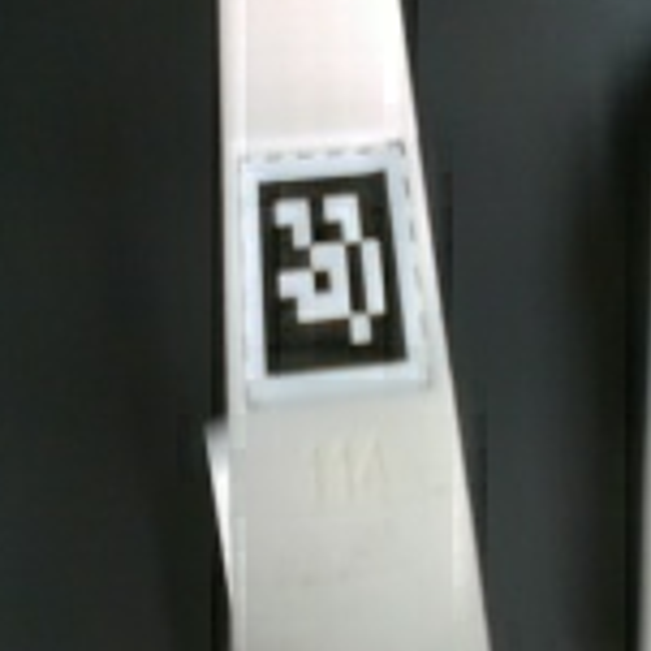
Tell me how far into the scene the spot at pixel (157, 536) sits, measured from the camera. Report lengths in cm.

23.0

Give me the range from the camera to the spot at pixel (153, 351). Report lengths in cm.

23.0

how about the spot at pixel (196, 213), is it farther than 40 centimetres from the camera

Nope

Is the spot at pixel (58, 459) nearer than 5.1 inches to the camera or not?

Nope

